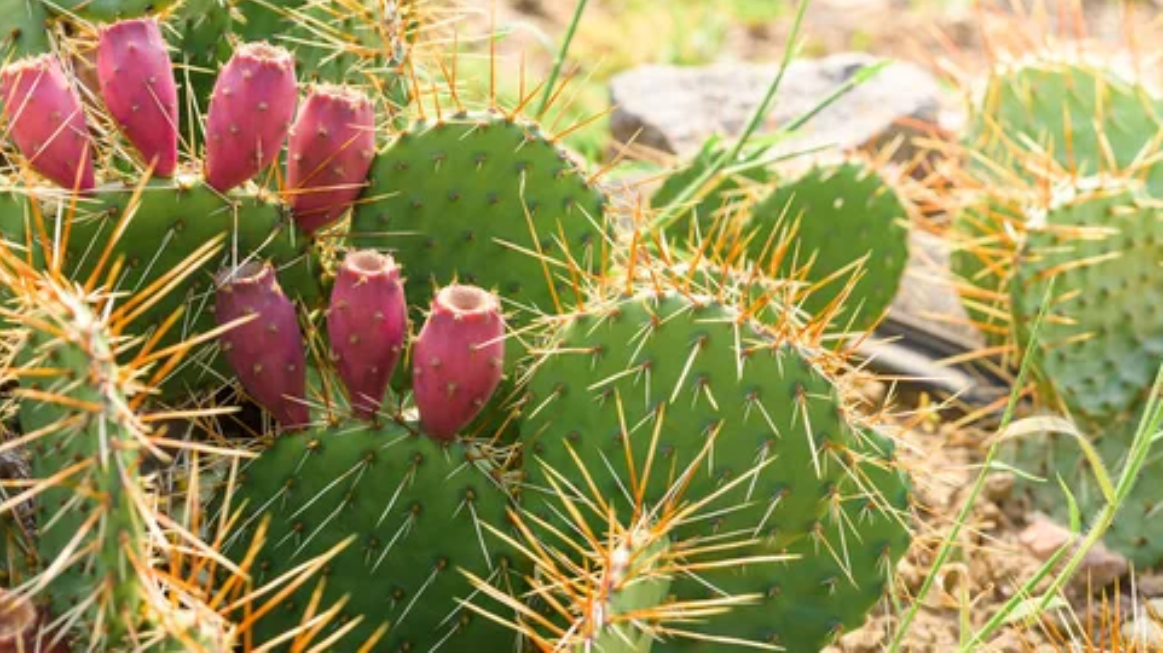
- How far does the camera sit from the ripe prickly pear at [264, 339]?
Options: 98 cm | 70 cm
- 70 cm
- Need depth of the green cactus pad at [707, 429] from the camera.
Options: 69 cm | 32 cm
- 69 cm
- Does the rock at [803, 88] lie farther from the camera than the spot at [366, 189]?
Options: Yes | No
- Yes
